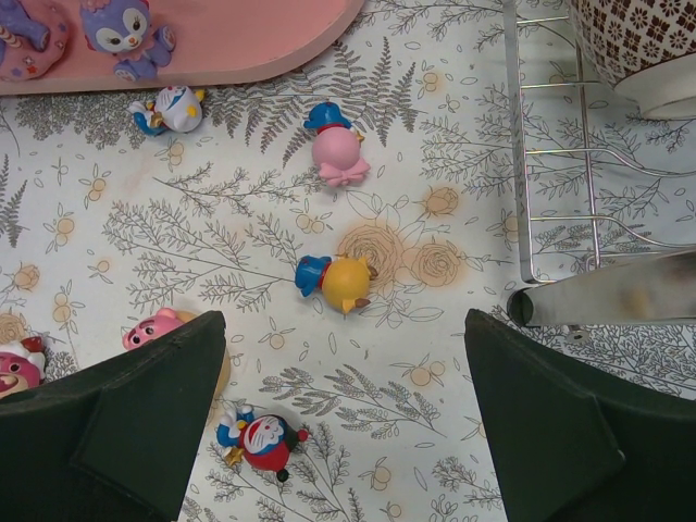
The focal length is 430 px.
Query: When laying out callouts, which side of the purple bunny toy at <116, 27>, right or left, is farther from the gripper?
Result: left
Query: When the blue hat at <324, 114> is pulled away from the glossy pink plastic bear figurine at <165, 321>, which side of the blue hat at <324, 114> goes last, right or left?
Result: left
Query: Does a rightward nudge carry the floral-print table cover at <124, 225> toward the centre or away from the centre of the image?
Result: toward the centre
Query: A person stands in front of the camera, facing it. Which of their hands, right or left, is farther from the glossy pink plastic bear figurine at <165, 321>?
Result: left
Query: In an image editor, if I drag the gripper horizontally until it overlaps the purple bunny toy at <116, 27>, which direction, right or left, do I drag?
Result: left
